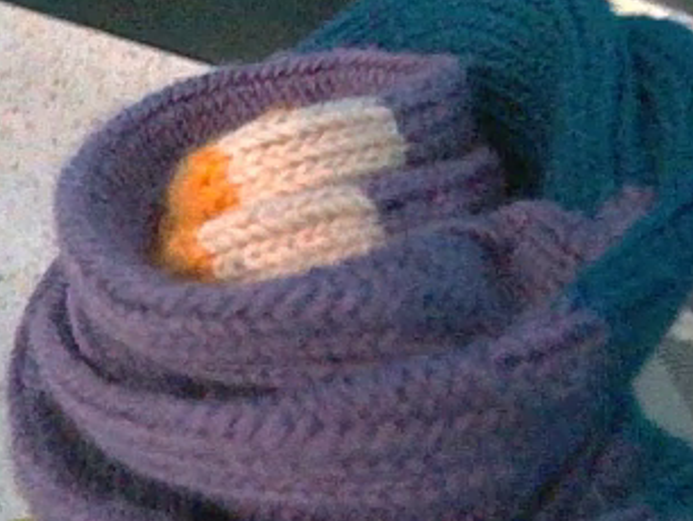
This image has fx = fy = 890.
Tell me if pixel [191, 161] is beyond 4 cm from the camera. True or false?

True.

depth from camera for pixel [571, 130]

Its depth is about 6.2 cm.

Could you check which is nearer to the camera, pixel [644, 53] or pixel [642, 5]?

Pixel [644, 53] is closer to the camera.

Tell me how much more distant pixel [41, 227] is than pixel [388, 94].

About 28.1 cm.

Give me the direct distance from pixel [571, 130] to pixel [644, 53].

Estimated: 0.9 cm.

